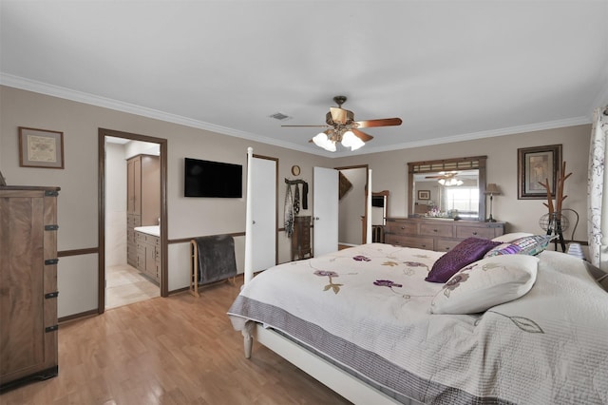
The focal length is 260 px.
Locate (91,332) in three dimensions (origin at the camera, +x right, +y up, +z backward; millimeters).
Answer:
(-2096, -1280, -2574)

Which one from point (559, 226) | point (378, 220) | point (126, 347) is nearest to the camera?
point (126, 347)

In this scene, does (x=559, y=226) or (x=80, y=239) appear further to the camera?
(x=559, y=226)

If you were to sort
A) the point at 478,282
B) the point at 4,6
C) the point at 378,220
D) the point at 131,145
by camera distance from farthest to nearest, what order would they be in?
1. the point at 378,220
2. the point at 131,145
3. the point at 4,6
4. the point at 478,282

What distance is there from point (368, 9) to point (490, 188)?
3758mm

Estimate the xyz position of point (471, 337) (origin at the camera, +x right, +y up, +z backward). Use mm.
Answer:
(708, -567, -1101)

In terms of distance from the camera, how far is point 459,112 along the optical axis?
3357 mm

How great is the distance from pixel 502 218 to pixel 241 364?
436 cm

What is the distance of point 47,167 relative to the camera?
2.66 metres

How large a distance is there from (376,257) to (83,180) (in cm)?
327

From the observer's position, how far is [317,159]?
5.86 m

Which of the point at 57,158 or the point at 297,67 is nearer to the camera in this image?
the point at 297,67

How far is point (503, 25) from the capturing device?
169 cm

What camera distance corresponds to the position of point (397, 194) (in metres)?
5.25

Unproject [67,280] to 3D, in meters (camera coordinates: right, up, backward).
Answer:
(-2.52, -0.84, -2.79)

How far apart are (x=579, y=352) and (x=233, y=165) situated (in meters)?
4.10

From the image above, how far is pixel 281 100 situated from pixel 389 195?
328 centimetres

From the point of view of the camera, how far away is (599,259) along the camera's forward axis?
6.02 feet

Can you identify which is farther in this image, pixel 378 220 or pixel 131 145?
pixel 378 220

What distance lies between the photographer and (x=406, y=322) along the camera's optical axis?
1.28 meters

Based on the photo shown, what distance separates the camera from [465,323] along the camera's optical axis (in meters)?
1.17

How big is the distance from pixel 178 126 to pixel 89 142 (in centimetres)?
104

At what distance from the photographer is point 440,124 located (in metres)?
3.83
